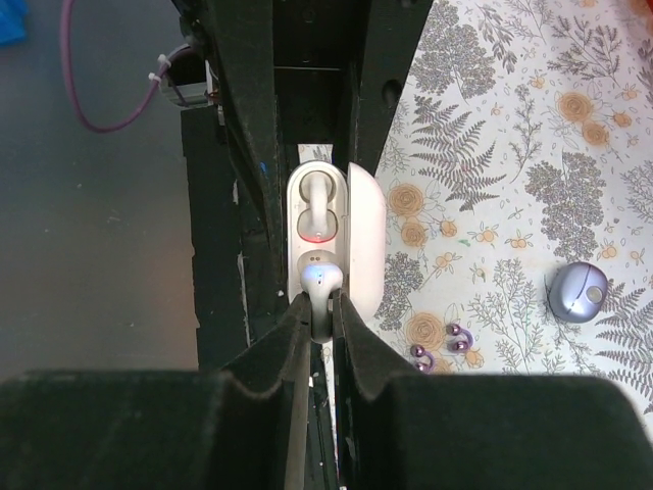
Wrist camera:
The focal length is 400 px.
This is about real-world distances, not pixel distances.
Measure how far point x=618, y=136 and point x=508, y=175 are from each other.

0.141 metres.

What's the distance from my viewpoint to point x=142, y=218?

0.463 metres.

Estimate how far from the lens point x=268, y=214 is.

0.162 metres.

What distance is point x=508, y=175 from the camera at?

0.457 metres.

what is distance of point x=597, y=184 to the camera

0.449 metres.

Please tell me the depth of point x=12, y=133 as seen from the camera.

0.499 metres.

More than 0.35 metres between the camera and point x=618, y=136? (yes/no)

Yes.

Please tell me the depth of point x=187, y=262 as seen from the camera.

0.448 metres.

